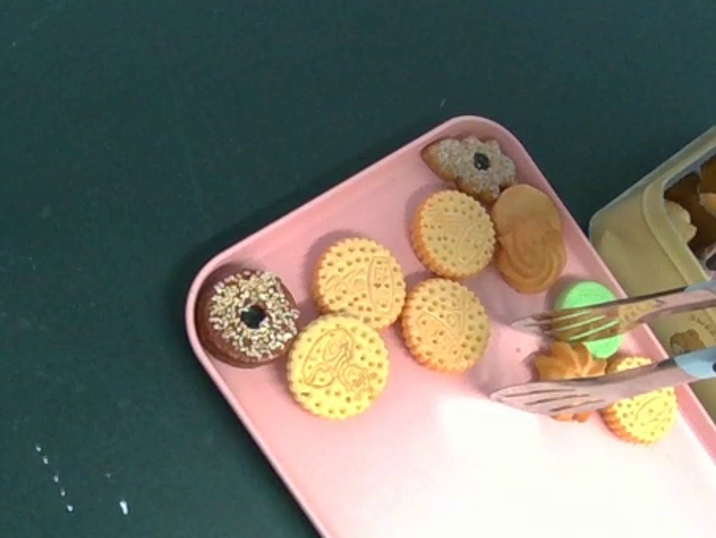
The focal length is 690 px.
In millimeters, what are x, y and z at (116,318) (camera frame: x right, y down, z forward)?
(-105, 22, 294)

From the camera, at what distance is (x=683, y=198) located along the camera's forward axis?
1.306 feet

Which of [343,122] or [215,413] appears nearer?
[215,413]

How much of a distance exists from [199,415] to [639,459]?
240mm

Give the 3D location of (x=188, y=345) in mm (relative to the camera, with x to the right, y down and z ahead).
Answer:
(-75, 34, 303)

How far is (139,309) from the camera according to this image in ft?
0.982

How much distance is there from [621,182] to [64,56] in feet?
1.074

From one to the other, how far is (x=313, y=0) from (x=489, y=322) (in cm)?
20.1

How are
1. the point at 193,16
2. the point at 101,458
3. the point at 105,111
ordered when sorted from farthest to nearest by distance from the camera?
1. the point at 193,16
2. the point at 105,111
3. the point at 101,458

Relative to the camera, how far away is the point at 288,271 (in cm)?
32.8

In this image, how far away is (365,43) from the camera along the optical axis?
391 mm

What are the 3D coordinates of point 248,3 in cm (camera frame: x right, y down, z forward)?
(-5.8, -14.1, 36.9)

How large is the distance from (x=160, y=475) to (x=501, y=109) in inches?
11.04

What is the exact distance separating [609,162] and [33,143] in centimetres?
33.0

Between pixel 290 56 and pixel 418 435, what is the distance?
0.681 feet

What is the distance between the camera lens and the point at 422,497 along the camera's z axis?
1.050 feet

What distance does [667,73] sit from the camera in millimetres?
486

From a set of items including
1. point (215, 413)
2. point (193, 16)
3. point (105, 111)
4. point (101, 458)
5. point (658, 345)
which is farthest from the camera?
point (658, 345)

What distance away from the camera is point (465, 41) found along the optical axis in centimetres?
42.1

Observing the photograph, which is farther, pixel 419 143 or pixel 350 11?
pixel 350 11

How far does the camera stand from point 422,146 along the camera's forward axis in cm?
37.3

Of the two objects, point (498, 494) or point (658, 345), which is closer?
point (498, 494)

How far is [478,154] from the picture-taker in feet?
1.253
